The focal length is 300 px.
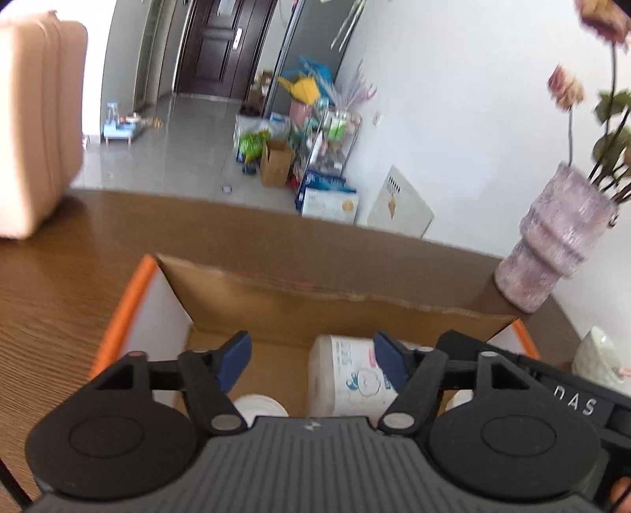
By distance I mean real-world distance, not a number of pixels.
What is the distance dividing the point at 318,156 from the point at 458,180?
1057 mm

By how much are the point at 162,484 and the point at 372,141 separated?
1668 mm

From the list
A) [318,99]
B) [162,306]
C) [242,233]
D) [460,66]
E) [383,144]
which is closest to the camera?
[162,306]

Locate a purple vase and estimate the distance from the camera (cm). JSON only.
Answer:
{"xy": [560, 244], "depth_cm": 31.9}

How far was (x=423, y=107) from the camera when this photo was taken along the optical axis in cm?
108.5

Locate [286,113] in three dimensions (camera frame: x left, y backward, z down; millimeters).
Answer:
(252, -2429, -1368)

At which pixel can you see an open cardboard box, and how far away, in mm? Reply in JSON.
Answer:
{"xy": [276, 300], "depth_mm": 210}

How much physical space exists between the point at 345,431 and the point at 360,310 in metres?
0.17

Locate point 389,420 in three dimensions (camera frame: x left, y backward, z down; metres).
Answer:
(-0.018, -0.060, 0.036)

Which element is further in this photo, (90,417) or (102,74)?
(102,74)

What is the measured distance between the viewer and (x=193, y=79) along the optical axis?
3.35 metres

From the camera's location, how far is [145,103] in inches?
108.52

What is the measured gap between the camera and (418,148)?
3.648 feet

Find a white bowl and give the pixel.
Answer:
(600, 359)

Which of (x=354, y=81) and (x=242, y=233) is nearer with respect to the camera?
(x=242, y=233)

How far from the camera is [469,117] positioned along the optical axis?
0.83 meters

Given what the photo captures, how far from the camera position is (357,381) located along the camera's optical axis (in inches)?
7.10

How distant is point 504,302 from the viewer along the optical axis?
1.299 ft

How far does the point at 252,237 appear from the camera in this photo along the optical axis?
32.7 cm

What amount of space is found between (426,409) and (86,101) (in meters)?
2.76

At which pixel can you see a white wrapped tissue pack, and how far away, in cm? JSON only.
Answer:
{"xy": [347, 375], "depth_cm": 18.2}
